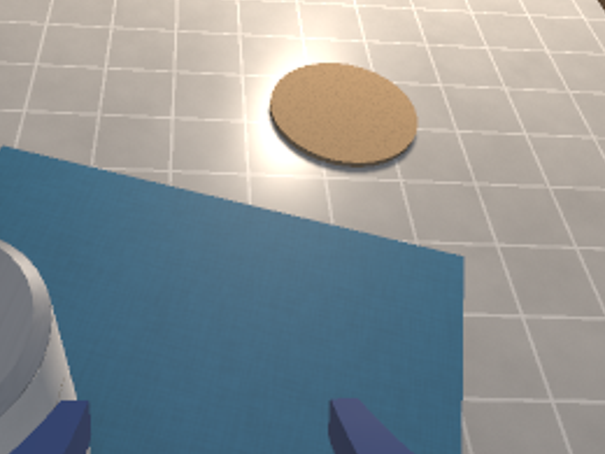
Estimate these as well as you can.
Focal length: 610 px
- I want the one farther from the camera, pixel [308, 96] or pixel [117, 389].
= pixel [308, 96]
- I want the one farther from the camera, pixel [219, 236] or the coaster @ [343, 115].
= coaster @ [343, 115]
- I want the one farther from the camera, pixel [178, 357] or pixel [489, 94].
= pixel [489, 94]
